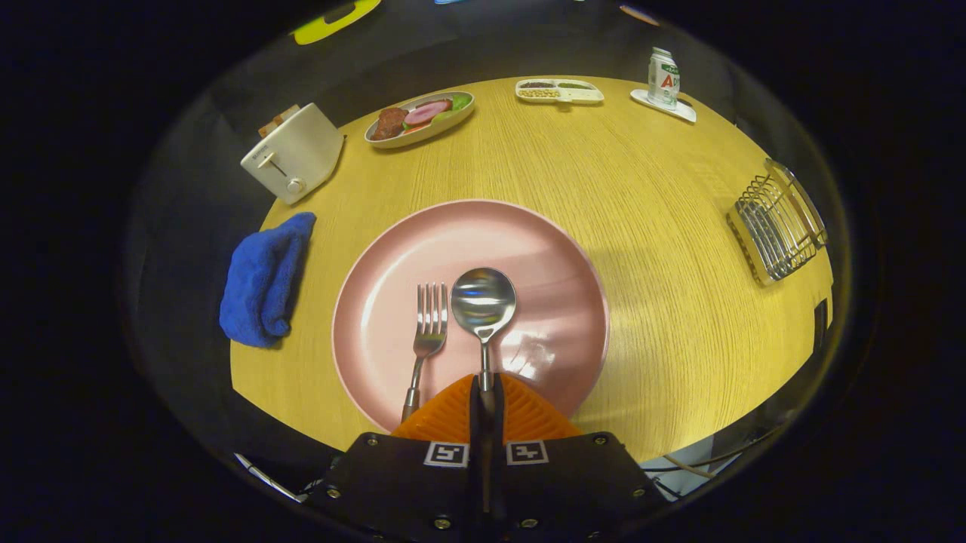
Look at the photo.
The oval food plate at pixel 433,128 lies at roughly 27.8 cm from the camera.
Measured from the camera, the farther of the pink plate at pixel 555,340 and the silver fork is the silver fork.
